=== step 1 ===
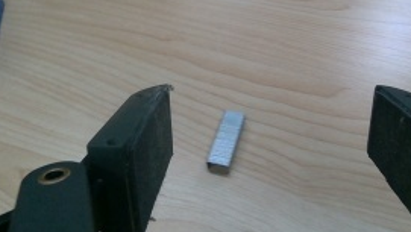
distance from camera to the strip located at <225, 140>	19 centimeters
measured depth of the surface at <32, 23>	29 centimeters
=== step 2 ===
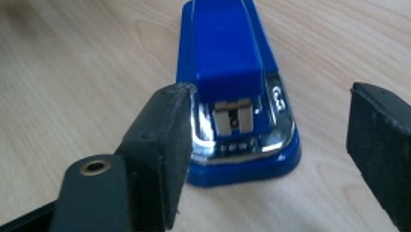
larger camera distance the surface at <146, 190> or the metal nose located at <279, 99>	the metal nose located at <279, 99>
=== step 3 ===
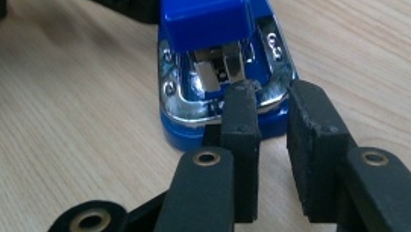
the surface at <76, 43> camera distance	18 centimeters
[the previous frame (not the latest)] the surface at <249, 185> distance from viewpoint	15 centimeters
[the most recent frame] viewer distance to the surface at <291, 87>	9 centimeters
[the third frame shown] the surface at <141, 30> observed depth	18 centimeters
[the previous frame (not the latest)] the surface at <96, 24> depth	24 centimeters
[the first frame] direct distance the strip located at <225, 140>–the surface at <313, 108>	6 centimeters
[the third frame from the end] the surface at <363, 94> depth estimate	20 centimeters
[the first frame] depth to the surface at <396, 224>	15 centimeters
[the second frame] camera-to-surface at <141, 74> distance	20 centimeters
